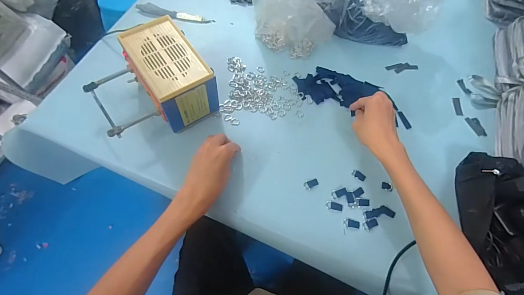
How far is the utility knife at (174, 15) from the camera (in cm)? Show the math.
Edges: (135, 5), (207, 23)
Actual size across the view ≈ 19.5 cm
Apparent size = √((207 - 135)² + (23 - 5)²) = 74 px
Focal length ≈ 270 px
Depth = focal length × actual size / apparent size = 270 × 19.5 / 74 = 71.1 cm
